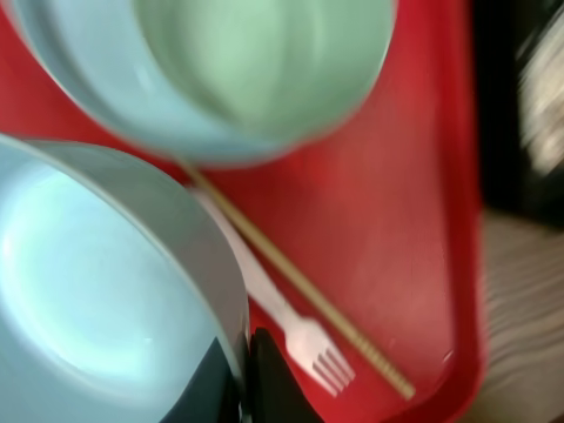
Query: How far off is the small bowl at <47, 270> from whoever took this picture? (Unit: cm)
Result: 11.8 cm.
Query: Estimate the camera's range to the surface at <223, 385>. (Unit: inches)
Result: 2.5 in.
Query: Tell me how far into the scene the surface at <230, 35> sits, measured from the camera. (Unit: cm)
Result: 20.0 cm.
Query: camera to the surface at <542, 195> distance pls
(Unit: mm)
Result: 308 mm.
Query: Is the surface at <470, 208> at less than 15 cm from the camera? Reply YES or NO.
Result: NO.
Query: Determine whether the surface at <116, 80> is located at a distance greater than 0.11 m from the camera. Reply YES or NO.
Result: YES.
